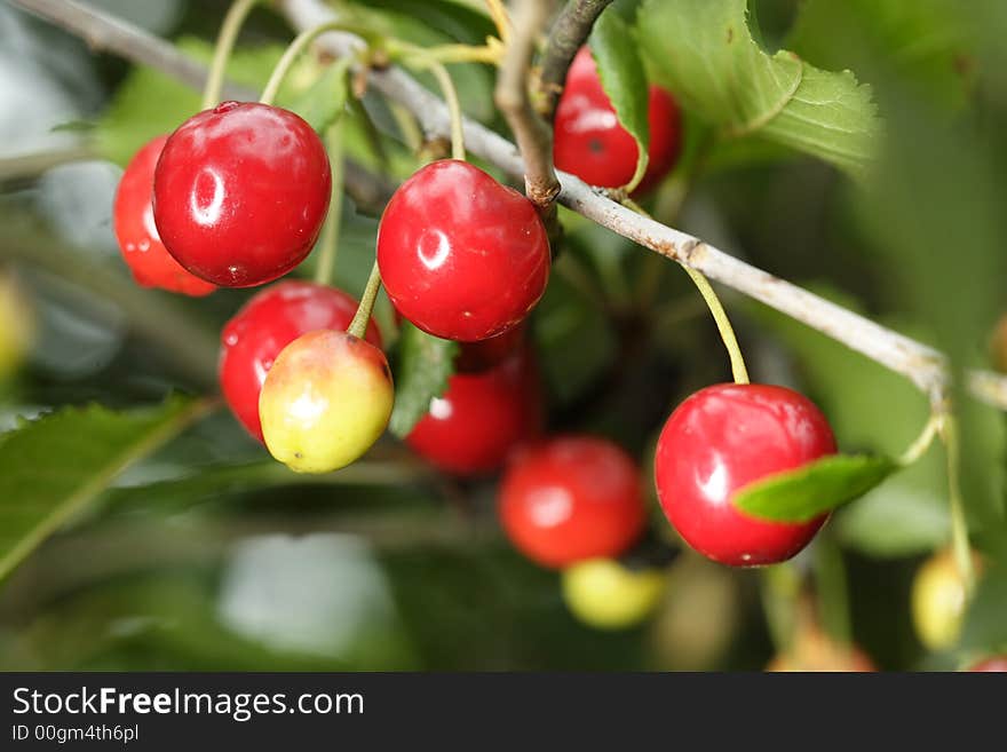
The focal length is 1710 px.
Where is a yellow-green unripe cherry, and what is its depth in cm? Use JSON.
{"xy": [325, 401], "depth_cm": 17.1}
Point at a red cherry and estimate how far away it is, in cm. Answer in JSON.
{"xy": [240, 194], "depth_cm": 17.0}
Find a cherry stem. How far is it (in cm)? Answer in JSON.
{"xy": [714, 310], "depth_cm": 17.5}
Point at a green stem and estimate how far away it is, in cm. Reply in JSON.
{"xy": [957, 503], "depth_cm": 19.0}
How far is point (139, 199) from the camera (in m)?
0.192
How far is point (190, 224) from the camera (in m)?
0.170
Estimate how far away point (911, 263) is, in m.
0.111
